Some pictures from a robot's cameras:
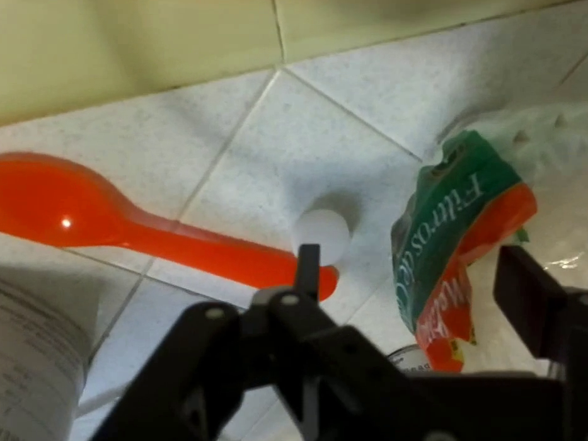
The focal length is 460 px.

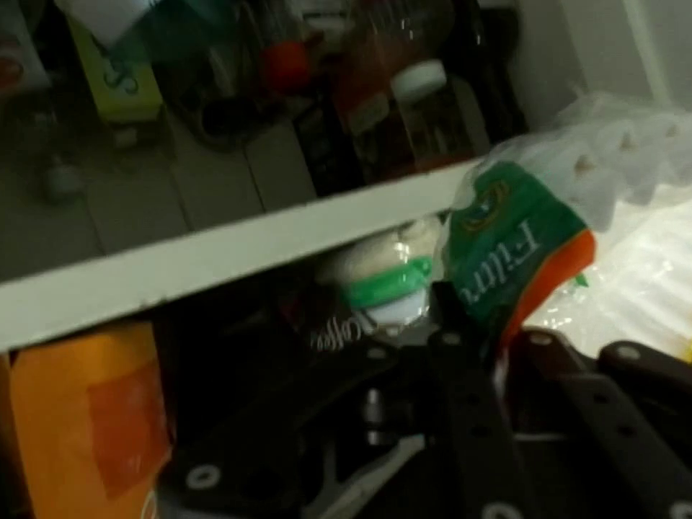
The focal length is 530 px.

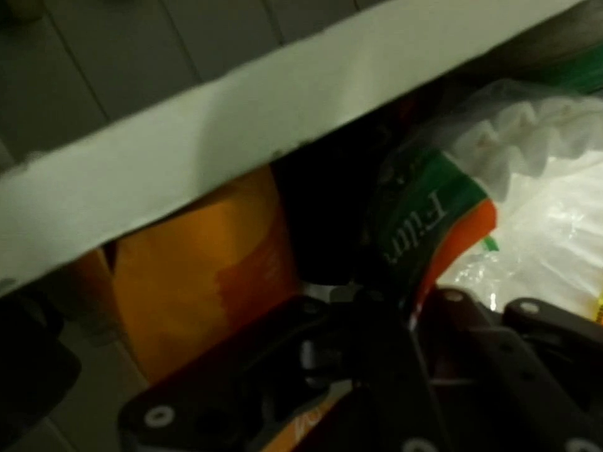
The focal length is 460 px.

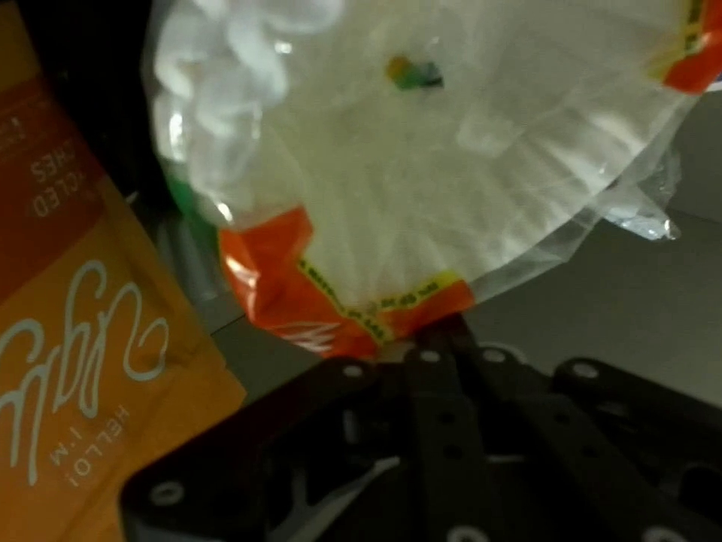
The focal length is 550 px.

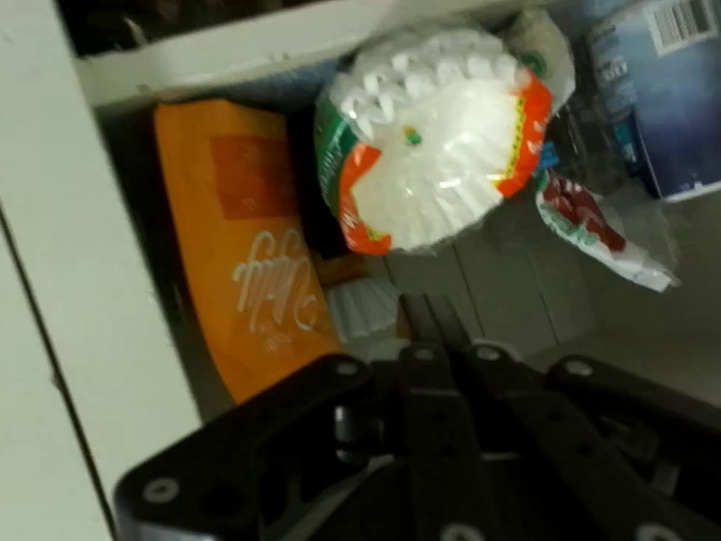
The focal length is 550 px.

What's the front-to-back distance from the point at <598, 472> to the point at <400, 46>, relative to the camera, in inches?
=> 7.6 inches.
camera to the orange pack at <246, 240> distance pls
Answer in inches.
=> 11.0 inches.
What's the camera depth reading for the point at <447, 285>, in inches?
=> 22.8 inches.
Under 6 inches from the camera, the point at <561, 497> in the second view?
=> Yep.
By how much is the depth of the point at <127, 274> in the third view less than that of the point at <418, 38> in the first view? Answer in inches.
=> 2.1 inches.
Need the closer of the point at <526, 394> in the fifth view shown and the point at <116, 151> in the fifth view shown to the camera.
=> The point at <526, 394> in the fifth view shown.
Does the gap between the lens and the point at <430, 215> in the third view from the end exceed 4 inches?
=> Yep.
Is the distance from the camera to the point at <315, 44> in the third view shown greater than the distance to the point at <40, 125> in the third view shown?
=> Nope.
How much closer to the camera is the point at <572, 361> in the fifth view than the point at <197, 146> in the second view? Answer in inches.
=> 16.0 inches.
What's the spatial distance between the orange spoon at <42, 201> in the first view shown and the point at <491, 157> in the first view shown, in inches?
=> 6.1 inches.
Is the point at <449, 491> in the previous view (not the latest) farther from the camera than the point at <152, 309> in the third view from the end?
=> Nope.
